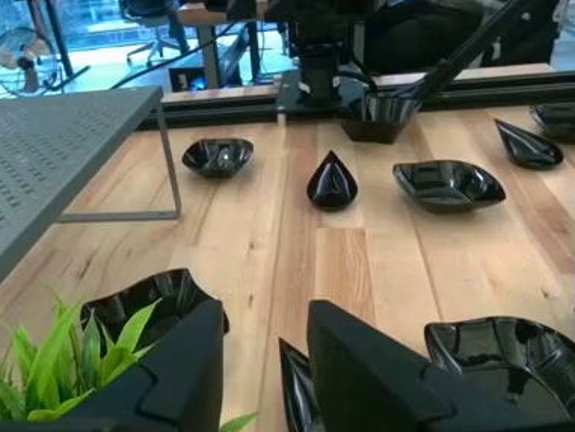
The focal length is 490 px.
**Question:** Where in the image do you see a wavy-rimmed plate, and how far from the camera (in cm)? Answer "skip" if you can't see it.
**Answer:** 177,287, 33.9 cm

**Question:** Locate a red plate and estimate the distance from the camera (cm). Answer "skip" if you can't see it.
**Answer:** skip

